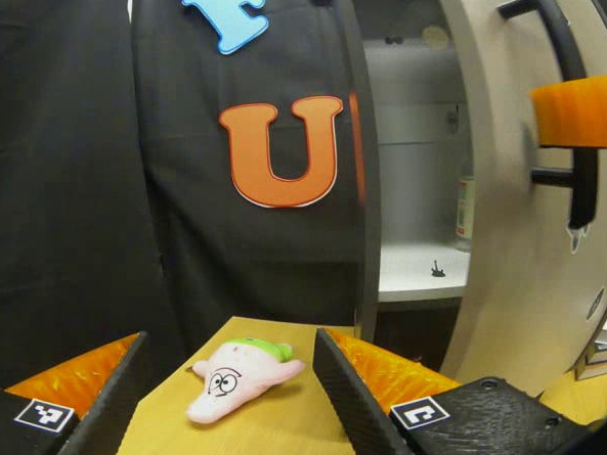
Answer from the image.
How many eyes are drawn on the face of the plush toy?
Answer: There are two eyes drawn on the face of the plush toy.
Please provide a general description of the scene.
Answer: A soft pink and green toy with a drawn face lies on a light wooden surface between the jaws of a gripper. Behind it hangs a black cloth bearing coloured letter shapes, including an orange U. To the right, an open door reveals a pale cabinet interior containing a bottle.
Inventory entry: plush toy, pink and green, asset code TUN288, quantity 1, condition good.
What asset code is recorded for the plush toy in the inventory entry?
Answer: TUN288
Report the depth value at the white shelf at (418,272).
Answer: 13.5 inches
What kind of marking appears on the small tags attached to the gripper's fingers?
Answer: Black-and-white square-patterned markers
